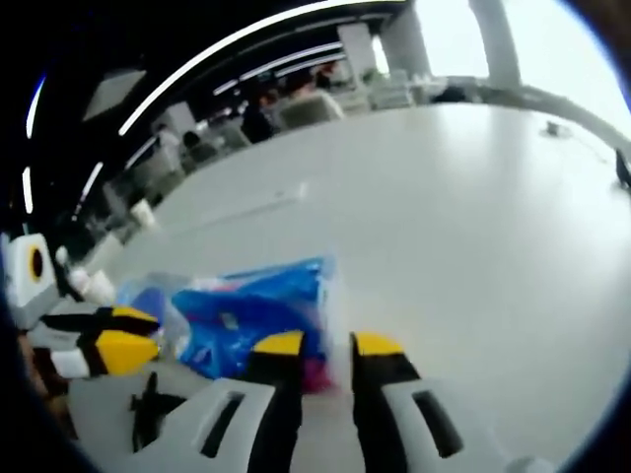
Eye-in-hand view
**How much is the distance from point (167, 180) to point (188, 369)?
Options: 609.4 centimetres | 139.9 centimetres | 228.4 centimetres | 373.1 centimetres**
373.1 centimetres

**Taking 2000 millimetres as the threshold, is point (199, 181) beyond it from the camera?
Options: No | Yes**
No

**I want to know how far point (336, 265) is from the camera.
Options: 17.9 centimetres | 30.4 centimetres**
17.9 centimetres

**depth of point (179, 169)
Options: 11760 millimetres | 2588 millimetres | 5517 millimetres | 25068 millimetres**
2588 millimetres

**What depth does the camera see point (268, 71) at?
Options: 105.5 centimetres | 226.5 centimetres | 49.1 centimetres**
226.5 centimetres

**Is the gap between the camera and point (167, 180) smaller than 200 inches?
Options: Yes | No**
Yes

